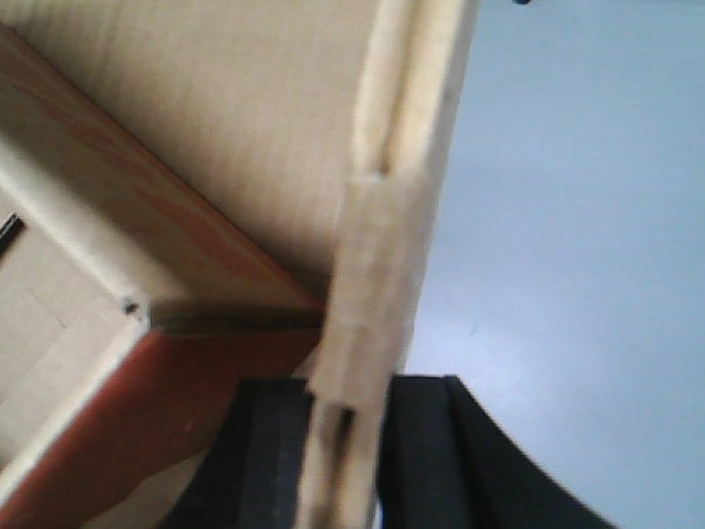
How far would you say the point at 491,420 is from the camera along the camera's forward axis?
3.93 inches

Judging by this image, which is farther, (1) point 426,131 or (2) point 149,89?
(2) point 149,89

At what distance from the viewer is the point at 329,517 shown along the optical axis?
0.08 m

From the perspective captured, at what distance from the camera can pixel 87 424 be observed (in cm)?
13.3

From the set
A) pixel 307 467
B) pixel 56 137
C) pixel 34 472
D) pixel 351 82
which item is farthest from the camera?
pixel 351 82

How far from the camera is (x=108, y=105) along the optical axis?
0.27 metres

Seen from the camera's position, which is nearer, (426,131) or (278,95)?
(426,131)

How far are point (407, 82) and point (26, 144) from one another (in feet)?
0.37

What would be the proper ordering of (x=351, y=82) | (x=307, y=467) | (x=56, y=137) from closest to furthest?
(x=307, y=467) < (x=56, y=137) < (x=351, y=82)

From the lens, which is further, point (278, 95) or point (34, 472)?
point (278, 95)

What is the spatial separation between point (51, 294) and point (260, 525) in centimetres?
21.5

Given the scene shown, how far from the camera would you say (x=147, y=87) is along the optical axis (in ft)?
0.87

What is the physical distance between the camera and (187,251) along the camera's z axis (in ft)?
0.55

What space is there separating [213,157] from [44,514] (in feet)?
0.48

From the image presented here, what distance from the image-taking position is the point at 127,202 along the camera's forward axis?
17.1 cm

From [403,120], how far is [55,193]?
0.09 m

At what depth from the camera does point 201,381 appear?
6.46 inches

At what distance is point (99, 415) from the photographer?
133 millimetres

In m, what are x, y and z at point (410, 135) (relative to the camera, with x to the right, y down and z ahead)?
(0.008, -0.018, 0.087)

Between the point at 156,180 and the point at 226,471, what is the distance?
152mm

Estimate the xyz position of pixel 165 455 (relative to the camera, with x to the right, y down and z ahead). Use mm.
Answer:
(-58, 59, 200)

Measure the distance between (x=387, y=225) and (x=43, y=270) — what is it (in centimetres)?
22.2

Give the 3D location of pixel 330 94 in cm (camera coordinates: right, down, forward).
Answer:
(-0.9, -6.8, 25.3)
